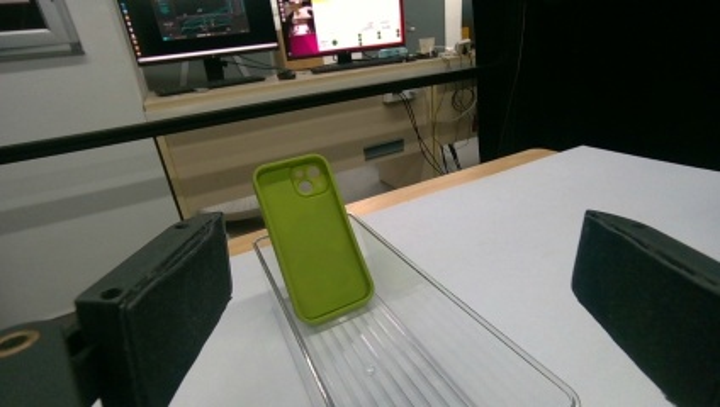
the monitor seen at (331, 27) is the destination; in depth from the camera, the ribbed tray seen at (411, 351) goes farther
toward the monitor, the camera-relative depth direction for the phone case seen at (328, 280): farther
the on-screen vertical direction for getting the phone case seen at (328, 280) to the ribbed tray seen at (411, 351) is down
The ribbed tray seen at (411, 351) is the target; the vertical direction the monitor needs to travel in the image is down.
